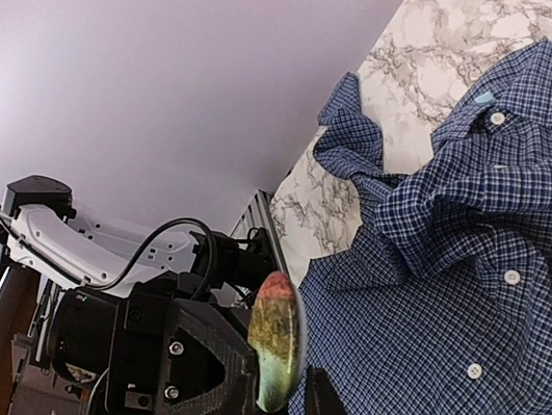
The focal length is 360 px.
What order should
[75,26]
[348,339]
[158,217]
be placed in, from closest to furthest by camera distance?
[348,339], [75,26], [158,217]

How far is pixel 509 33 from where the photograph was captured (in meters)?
0.311

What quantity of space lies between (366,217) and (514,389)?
0.249 m

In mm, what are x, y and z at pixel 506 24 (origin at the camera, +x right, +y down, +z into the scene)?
(266, -210, 317)

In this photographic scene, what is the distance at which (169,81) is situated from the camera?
611 mm

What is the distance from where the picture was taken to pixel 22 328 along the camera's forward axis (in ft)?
12.845

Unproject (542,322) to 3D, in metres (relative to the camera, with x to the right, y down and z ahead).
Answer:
(0.179, 0.077, 0.187)

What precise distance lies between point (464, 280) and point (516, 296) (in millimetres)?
58

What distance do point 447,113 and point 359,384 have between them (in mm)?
313

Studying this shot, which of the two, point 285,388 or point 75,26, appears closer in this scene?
point 285,388

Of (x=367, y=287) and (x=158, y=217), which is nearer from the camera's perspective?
(x=367, y=287)

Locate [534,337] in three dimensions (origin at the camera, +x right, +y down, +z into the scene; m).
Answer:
(0.176, 0.088, 0.189)

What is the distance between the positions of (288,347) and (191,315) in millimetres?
74

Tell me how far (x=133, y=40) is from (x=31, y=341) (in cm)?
361.7

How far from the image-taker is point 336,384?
1.201 ft

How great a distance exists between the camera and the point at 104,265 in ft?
1.032

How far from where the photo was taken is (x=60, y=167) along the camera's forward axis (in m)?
0.657

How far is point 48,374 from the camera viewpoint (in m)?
2.733

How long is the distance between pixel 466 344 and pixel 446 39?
376 mm

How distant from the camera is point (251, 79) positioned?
2.095 feet

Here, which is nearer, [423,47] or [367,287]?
[367,287]

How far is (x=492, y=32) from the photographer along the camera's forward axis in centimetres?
33.5

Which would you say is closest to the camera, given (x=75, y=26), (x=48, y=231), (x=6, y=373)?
(x=48, y=231)
